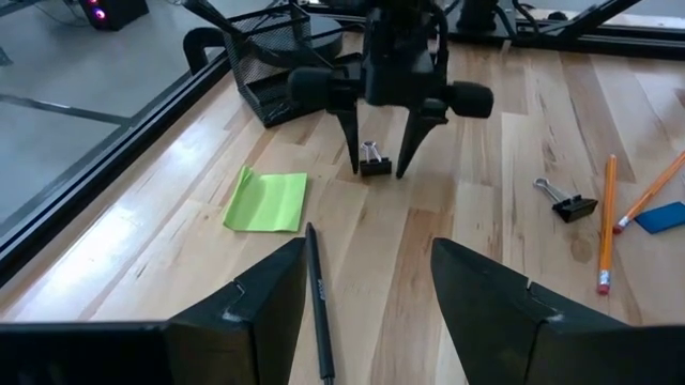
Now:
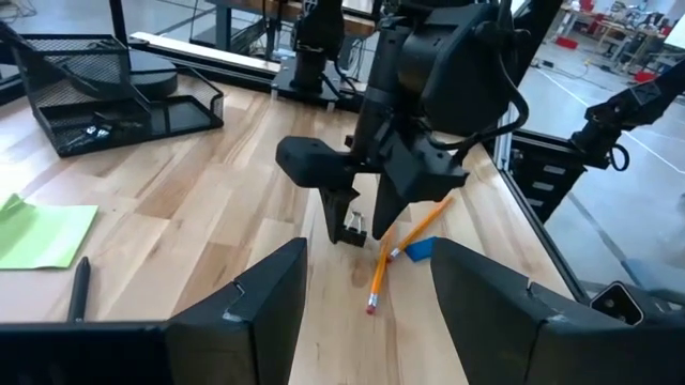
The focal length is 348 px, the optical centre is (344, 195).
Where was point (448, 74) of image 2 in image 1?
moved
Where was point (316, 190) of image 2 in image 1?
[507, 146]
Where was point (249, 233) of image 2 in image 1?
[447, 198]
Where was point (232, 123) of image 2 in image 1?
hidden
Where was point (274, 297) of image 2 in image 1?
on the gripper
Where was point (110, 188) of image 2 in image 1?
[311, 155]
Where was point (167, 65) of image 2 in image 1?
[336, 26]
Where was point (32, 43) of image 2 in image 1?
[237, 25]
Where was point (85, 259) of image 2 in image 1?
[309, 224]
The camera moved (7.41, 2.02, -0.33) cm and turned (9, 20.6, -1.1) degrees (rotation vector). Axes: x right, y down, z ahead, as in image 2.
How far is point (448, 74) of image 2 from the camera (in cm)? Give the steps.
Same point in image 1: it moved, so can't triangulate
Estimated depth ≈ 21.5 cm
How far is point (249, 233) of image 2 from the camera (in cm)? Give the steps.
Same point in image 1: (447, 198)
Lens distortion: small
With the camera's turn undone = (447, 198) rotated by (-9, -20.6, 1.1) degrees = (319, 253)
Shift in x = 319 - 249 = 70 px
Pixels from centre = 319 - 344 = -25 px
Depth = (focal length * move right - pixels from centre * move ahead) / shift = (348 * 7.41 - (-25) * (-0.33)) / 70 = (2578.68 - 8.25) / 70 = 2570.43 / 70 = 36.7 cm
